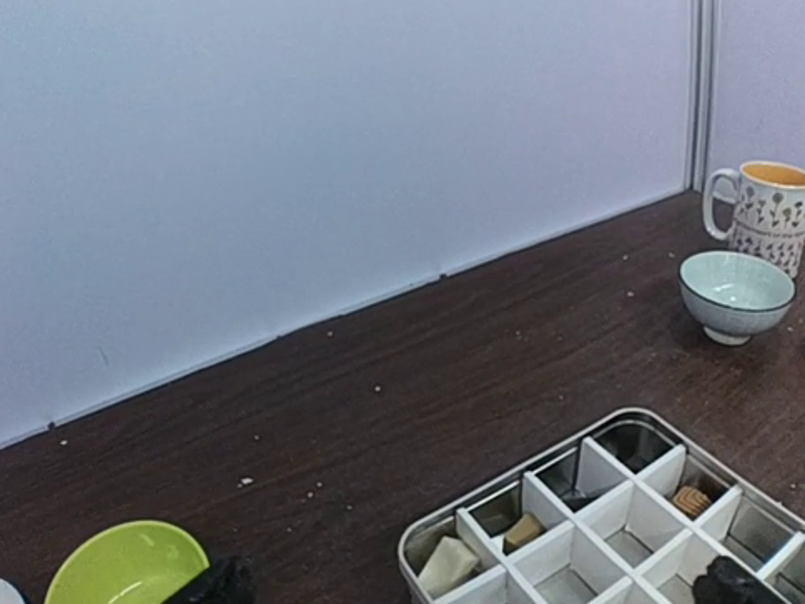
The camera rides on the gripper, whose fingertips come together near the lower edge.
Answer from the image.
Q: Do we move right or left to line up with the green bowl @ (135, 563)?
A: Left.
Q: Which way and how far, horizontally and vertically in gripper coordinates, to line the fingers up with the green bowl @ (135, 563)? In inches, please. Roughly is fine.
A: Left by 8in, down by 7in.
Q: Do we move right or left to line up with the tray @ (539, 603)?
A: Right.
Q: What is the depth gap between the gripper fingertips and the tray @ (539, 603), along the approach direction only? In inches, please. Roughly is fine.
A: Roughly 4in.
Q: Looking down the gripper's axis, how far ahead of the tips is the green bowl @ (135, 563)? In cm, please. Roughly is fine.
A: Roughly 13cm.
